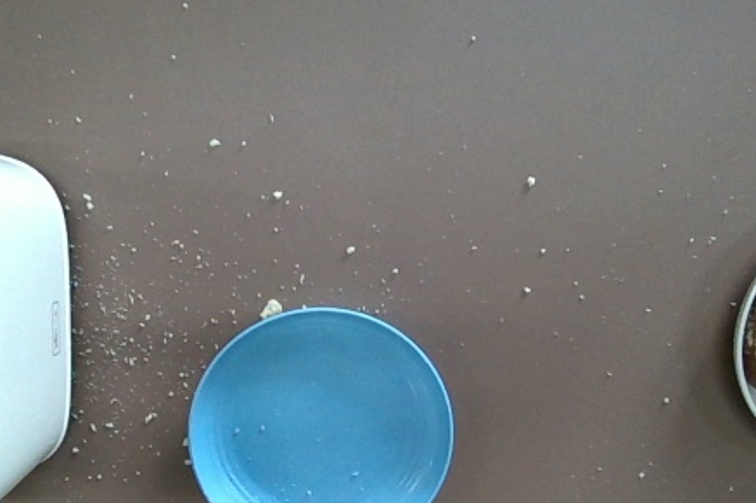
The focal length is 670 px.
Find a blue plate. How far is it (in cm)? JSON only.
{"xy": [320, 419], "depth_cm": 51.7}
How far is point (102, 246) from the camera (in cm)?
49.3
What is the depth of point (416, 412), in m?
0.509
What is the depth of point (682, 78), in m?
0.473
